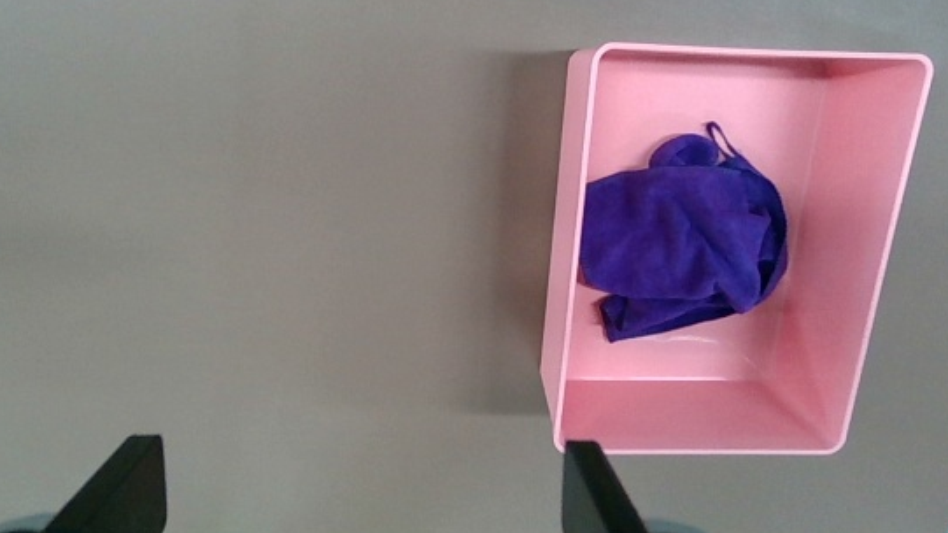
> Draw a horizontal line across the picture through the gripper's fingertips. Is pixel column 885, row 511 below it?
yes
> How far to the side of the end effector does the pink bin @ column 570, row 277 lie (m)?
0.13 m to the right
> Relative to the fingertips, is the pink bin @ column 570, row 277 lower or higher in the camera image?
higher
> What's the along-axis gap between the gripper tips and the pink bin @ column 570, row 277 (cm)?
roughly 35 cm
